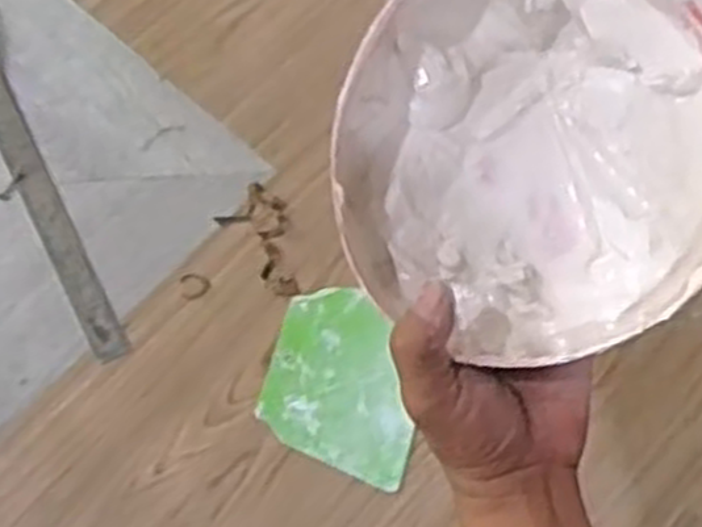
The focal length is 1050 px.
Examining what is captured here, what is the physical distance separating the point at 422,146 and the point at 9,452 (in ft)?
1.729

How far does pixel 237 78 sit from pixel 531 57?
1.604 ft

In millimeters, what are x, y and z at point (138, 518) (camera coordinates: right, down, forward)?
(-169, 204, 843)

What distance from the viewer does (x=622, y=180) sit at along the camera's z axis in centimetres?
51.9

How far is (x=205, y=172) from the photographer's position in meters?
0.959

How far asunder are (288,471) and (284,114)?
0.325 metres

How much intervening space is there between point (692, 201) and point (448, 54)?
141mm

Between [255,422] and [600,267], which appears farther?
[255,422]

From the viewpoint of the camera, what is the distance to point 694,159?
0.517m

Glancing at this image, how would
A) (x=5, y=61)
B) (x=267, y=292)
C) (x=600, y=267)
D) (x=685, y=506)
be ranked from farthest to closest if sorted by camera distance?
(x=5, y=61)
(x=267, y=292)
(x=685, y=506)
(x=600, y=267)

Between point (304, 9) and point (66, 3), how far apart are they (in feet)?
0.749

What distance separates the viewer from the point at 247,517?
32.70 inches

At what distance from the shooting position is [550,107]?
21.12 inches

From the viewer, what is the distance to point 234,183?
949mm

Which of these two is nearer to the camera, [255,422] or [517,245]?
[517,245]

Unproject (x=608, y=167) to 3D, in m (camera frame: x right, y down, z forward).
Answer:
(0.128, -0.048, 0.521)

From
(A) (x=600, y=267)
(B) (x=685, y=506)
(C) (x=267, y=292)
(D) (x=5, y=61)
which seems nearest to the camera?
(A) (x=600, y=267)

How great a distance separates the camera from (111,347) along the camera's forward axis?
898 millimetres

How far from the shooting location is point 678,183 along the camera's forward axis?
1.687 feet

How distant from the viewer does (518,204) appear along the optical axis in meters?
0.530

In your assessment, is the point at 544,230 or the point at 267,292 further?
the point at 267,292

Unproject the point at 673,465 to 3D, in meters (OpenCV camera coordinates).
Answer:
(0.257, 0.161, 0.815)

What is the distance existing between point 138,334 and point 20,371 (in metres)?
0.112
